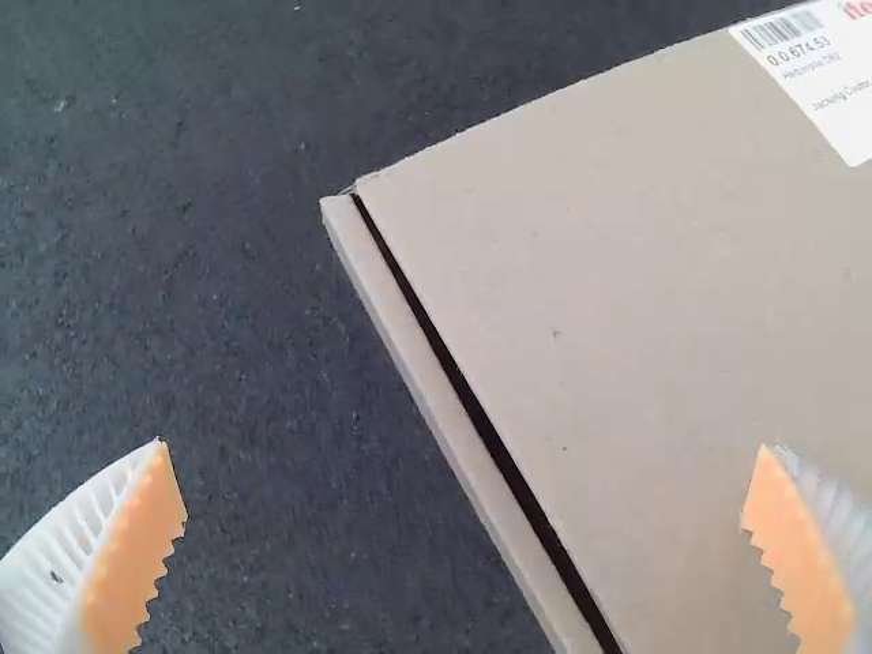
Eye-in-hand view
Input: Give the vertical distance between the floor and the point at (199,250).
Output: 0.0 in
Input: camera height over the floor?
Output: 8.8 in
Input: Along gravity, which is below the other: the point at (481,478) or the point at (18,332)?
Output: the point at (18,332)
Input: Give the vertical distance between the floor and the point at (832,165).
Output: 3.6 in
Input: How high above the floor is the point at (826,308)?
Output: 3.6 in
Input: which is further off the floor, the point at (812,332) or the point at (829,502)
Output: the point at (829,502)
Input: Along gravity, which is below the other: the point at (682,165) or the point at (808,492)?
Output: the point at (682,165)
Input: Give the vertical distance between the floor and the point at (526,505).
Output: 3.5 in
